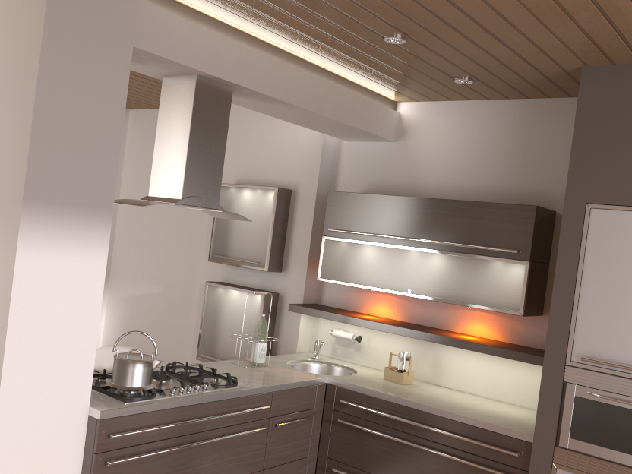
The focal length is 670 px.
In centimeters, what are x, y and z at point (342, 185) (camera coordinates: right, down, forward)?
(19, -36, 477)

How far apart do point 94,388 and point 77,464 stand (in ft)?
1.24

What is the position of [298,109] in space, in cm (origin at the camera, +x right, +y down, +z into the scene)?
(-10, -71, 377)

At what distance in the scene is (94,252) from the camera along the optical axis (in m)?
2.77

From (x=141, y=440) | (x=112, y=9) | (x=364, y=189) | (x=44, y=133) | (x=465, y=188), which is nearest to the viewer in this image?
(x=44, y=133)

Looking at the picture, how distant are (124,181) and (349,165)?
2.55 metres

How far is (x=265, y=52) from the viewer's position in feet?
11.5

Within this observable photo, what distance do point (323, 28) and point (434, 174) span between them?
1.51 meters

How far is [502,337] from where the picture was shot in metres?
3.98

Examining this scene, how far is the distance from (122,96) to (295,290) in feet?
7.47

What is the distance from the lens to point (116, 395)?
2.99 metres

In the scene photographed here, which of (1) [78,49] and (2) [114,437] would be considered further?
(2) [114,437]

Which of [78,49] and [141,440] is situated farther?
[141,440]

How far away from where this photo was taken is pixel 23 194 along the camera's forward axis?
2.51m

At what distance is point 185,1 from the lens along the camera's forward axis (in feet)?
9.87

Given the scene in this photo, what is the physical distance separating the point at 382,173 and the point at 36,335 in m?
2.63

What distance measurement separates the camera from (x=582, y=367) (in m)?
3.12

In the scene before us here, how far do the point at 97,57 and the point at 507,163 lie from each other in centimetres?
244

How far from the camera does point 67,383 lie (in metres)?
2.73

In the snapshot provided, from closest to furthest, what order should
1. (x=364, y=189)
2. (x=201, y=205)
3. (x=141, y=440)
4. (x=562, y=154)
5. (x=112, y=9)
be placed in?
(x=112, y=9) < (x=141, y=440) < (x=201, y=205) < (x=562, y=154) < (x=364, y=189)

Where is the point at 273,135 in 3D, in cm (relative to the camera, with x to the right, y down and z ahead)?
(-31, -75, 500)

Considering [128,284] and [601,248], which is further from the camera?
[128,284]

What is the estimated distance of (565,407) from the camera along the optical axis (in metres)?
3.15
